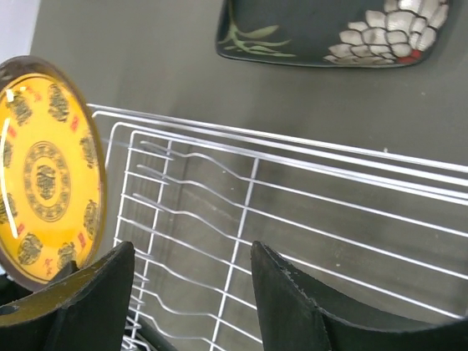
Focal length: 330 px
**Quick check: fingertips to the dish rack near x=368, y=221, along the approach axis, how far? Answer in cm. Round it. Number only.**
9

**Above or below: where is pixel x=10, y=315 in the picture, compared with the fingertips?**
below

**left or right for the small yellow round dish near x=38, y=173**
left

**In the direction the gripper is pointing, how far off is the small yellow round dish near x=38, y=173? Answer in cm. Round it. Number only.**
8

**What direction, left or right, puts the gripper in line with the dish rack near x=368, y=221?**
right

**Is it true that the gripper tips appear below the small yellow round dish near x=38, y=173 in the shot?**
yes

